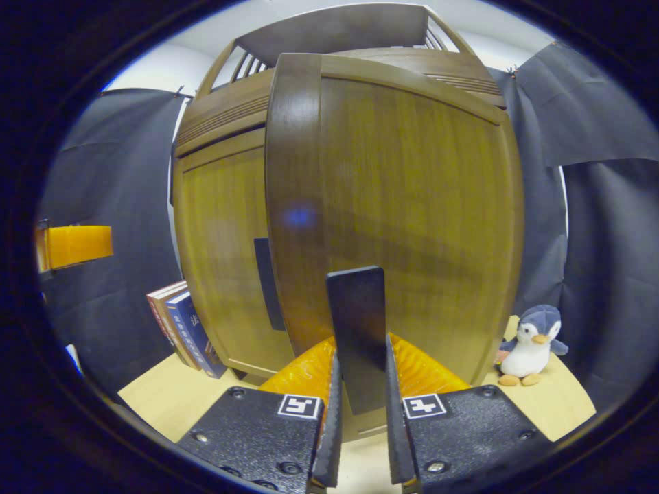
In camera coordinates, the spot at pixel column 526, row 282 has a depth of 65.0 cm.
In the comparison between the spot at pixel column 202, row 140 and the spot at pixel column 318, row 87, the closer to the camera is the spot at pixel column 318, row 87.
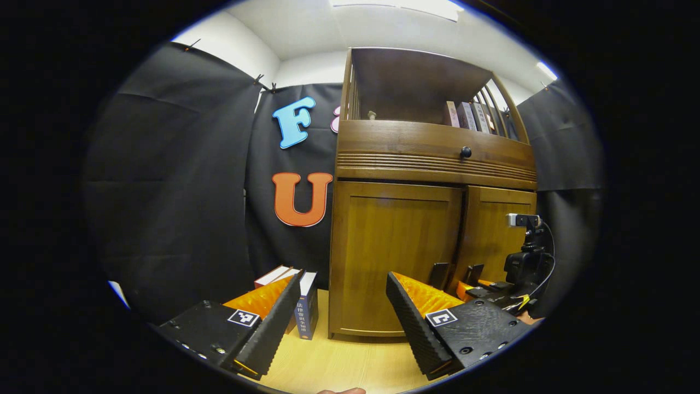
In camera coordinates, the spot at pixel column 262, row 144 has a depth of 78.8 cm.
In the comparison between the spot at pixel column 239, row 232 and the spot at pixel column 397, row 73, the closer to the camera is the spot at pixel column 397, row 73.
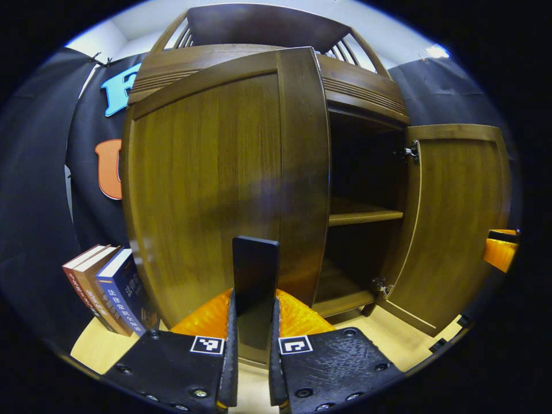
In camera coordinates, the spot at pixel column 395, row 257 has a depth of 35.2 cm.
In the comparison between the spot at pixel column 310, row 154 and the spot at pixel column 144, row 200, the closer to the camera is the spot at pixel column 310, row 154.
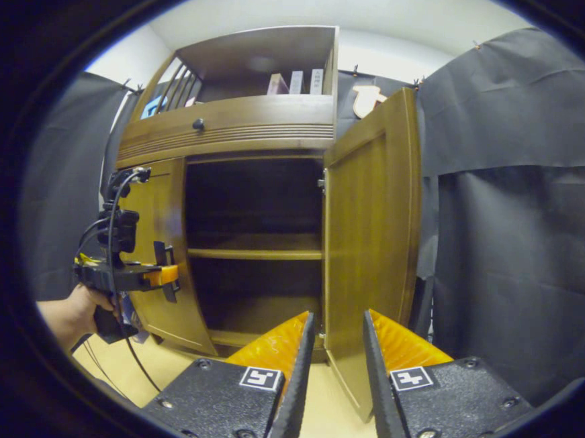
In camera coordinates, the spot at pixel column 340, row 296 has a depth of 36.0 cm.
In the comparison between the spot at pixel column 377, row 294 and the spot at pixel column 419, row 82, the closer to the camera is the spot at pixel column 377, row 294.
